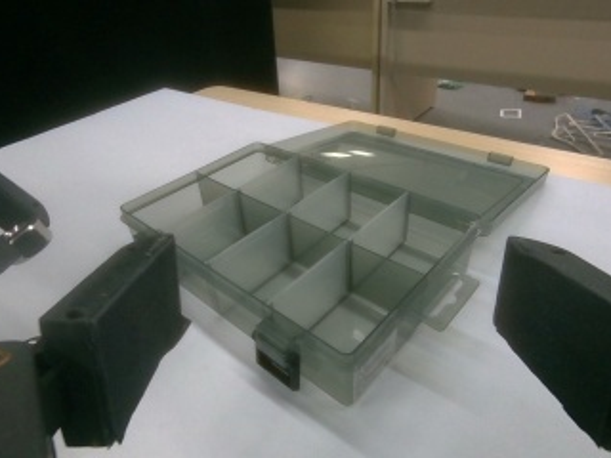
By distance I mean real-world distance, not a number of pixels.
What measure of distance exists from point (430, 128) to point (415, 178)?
0.574 ft

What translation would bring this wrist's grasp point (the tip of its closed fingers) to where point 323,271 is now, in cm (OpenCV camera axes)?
(0.3, 1.7, 11.1)

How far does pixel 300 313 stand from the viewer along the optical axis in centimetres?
22.3

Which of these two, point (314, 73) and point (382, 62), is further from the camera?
point (314, 73)

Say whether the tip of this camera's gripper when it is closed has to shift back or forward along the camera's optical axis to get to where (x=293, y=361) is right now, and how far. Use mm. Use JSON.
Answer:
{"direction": "forward", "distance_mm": 76}

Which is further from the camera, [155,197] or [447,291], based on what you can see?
[155,197]

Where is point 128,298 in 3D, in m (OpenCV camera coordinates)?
(-0.030, 0.012, 0.071)

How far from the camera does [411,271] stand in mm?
209

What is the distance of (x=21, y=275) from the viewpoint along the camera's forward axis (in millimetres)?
292

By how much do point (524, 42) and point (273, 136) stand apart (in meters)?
1.302

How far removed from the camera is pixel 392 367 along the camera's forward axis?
212 millimetres

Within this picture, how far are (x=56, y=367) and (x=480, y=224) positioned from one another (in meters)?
0.230

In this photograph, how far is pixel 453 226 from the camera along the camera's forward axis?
10.24 inches

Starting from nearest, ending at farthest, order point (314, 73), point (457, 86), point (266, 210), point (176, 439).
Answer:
point (176, 439), point (266, 210), point (457, 86), point (314, 73)

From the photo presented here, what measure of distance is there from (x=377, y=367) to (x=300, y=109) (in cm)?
45.2

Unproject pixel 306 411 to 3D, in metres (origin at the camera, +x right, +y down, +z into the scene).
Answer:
(0.000, 0.086, 0.195)

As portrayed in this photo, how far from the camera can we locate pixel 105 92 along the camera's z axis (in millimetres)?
1034

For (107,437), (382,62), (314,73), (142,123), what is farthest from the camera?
(314,73)

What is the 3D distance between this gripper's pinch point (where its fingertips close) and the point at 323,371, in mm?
92

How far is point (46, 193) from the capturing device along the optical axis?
389mm

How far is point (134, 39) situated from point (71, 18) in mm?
168

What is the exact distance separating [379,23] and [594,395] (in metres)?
1.754

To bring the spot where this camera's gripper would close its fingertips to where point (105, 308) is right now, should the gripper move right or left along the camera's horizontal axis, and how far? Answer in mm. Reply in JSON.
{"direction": "left", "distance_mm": 38}

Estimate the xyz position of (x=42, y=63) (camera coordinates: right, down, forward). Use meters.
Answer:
(-0.578, -0.364, 0.898)

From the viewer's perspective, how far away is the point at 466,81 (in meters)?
1.564

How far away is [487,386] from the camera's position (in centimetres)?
19.9
